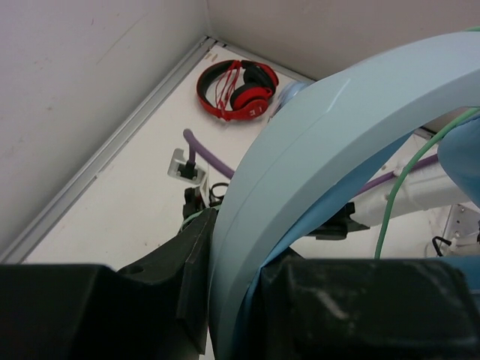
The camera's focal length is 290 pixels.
- Any idea how wide the headphones is?
- 18.5 cm
- Compute the depth of the headphones in camera coordinates.
- 64.7 cm
